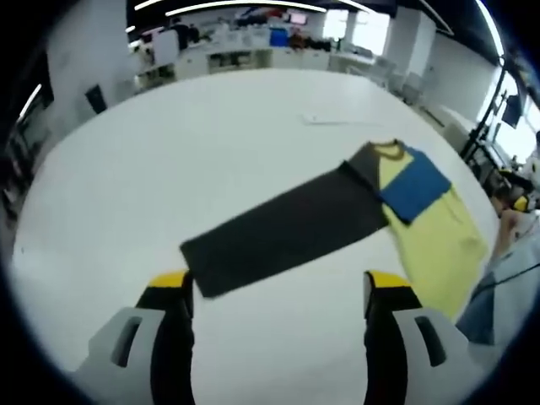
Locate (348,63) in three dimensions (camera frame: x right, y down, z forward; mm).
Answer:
(1189, -2192, 2164)

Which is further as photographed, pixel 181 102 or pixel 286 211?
pixel 181 102

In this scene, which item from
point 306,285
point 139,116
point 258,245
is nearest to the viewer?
point 306,285

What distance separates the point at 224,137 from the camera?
368mm

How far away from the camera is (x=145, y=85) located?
5.780ft

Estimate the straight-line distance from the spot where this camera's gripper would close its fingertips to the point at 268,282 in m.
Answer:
0.095

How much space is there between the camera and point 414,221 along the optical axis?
264mm

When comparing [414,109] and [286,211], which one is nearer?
[286,211]

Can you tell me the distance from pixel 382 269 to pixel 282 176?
0.732 ft

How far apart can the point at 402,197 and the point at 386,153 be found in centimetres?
14.1

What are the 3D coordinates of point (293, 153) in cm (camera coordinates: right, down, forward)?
(3.3, -8.5, 34.6)

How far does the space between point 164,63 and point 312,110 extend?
201.1 centimetres

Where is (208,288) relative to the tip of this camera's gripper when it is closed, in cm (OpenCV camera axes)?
(-8.1, 6.2, 6.6)

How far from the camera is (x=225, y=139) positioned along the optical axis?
1.195 ft

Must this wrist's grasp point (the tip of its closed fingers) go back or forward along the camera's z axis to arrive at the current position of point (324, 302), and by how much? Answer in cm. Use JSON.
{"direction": "forward", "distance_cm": 6.4}

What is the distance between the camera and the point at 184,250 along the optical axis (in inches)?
8.52

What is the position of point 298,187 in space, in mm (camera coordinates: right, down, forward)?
(36, -16, 295)

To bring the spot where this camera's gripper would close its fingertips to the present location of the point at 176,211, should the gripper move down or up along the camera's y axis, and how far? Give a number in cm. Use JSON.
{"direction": "up", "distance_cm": 2.8}

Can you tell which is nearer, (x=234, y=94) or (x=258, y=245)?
(x=258, y=245)

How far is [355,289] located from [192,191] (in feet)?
0.947

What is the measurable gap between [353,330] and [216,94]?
27.66 inches

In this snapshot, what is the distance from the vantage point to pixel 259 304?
0.608 feet

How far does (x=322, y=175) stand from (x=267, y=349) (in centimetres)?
28.6

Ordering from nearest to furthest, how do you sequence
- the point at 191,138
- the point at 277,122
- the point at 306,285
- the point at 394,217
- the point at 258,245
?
1. the point at 306,285
2. the point at 258,245
3. the point at 394,217
4. the point at 191,138
5. the point at 277,122

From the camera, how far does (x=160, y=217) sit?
0.243 meters

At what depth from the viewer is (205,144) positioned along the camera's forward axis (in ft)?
1.152

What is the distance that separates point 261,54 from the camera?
2.016 meters
